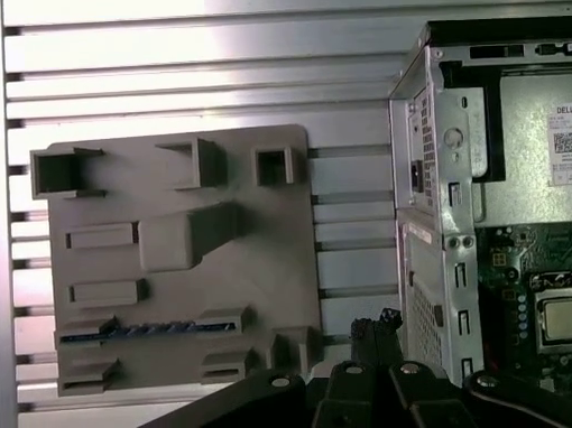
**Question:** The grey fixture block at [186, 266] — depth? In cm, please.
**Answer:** 23.1 cm.

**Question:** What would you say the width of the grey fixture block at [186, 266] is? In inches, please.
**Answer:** 8.6 in.

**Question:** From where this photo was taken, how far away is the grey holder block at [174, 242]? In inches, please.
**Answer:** 9.1 in.

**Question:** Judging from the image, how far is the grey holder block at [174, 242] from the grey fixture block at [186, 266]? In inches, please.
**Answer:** 0.5 in.

